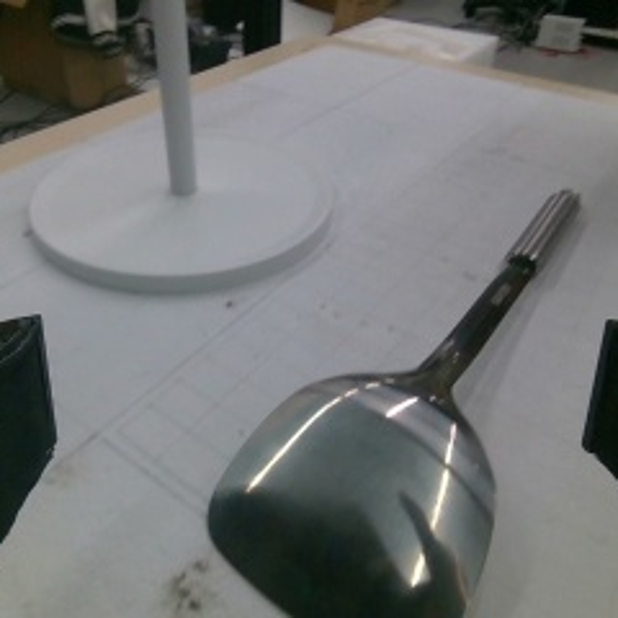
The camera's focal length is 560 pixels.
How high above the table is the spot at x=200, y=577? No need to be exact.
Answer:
It's 0 centimetres up.
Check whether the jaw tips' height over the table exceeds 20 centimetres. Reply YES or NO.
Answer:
NO
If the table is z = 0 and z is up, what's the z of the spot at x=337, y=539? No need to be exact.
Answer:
Its height is 2 centimetres.
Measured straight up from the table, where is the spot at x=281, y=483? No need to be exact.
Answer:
It's 2 centimetres up.
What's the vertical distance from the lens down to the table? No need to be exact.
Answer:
It's 20 centimetres up.
